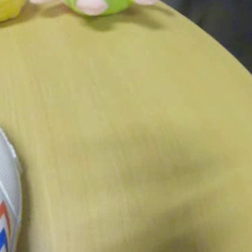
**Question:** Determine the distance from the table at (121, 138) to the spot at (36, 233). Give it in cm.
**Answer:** 12.2 cm

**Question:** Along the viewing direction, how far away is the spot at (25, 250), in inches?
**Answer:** 6.0 in

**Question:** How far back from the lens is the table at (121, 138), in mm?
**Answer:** 238 mm

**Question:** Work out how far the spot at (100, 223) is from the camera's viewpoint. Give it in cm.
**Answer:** 18.1 cm

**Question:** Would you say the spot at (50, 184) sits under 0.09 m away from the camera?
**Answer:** no

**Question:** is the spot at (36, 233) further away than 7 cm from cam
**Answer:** yes

